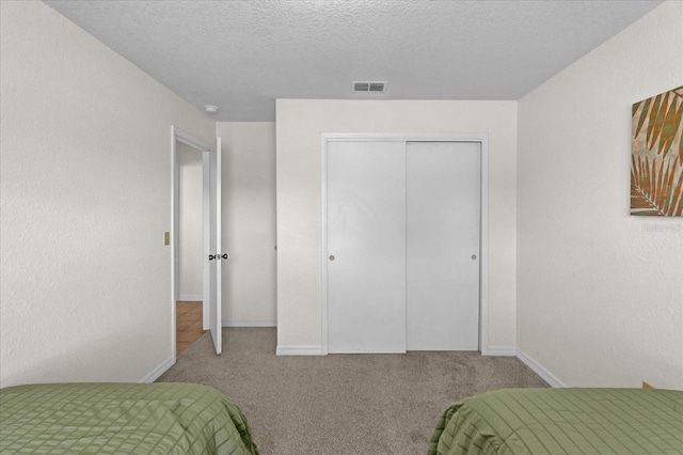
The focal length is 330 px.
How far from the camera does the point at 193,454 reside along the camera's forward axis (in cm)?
109

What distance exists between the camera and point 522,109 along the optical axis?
3.04 meters

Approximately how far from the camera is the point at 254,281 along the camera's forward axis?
13.2 ft

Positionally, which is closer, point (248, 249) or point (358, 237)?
point (358, 237)

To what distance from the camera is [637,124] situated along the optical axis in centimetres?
181

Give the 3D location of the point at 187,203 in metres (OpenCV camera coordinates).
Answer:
(-2.48, -0.39, 5.27)

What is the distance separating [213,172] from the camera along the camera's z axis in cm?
330

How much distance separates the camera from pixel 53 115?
1.77 m

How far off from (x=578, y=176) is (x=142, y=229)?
10.6 feet

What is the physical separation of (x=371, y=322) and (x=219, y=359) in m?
1.48

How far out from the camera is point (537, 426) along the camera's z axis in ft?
3.66

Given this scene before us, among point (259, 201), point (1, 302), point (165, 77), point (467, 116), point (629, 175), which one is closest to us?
point (1, 302)

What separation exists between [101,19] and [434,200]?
2.81 m

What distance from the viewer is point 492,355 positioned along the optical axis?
10.3ft

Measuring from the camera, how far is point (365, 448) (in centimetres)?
188

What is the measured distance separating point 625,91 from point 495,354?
2.36m

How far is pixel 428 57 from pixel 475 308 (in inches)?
90.8

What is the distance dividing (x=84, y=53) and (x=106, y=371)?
200cm

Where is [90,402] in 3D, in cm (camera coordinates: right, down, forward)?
(-95, 66, 123)

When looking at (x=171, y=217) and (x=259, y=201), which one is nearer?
(x=171, y=217)

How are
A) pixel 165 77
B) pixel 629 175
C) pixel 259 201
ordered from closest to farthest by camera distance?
pixel 629 175, pixel 165 77, pixel 259 201

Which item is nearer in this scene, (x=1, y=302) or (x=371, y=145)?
(x=1, y=302)

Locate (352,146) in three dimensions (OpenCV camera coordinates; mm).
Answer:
(108, -780, 3170)
